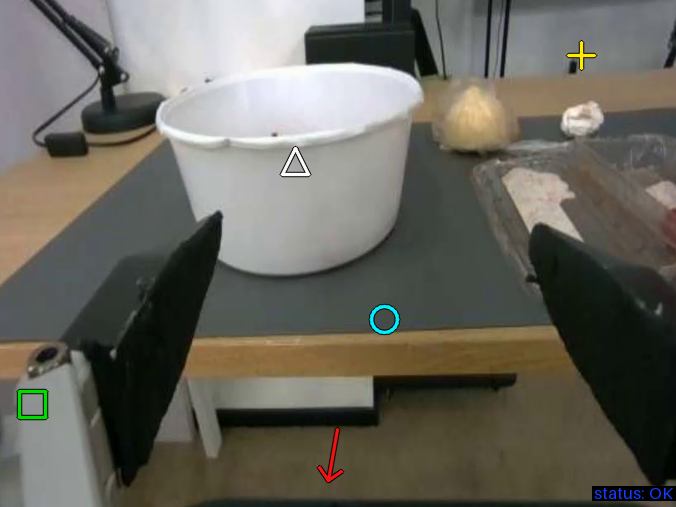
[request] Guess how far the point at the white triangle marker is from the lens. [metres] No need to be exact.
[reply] 0.26 metres
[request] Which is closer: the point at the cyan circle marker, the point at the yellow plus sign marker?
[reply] The point at the cyan circle marker
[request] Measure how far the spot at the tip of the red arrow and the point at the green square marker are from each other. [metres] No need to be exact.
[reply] 1.12 metres
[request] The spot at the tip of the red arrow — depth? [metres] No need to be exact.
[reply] 1.09 metres
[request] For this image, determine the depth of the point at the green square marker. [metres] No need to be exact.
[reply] 0.07 metres
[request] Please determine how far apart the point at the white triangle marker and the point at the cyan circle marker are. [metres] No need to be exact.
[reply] 0.10 metres
